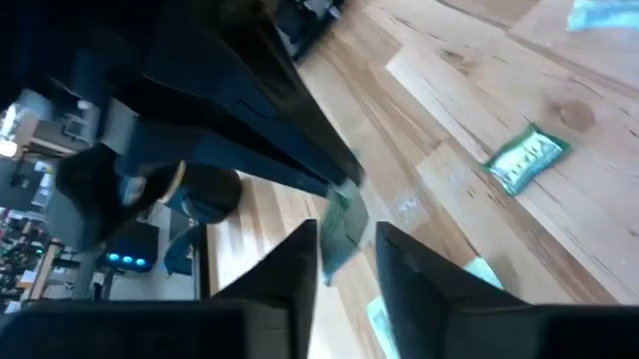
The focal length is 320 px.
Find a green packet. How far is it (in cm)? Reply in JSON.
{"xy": [535, 150], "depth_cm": 22.3}
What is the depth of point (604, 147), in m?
0.200
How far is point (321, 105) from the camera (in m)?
0.460
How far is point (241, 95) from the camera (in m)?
0.101
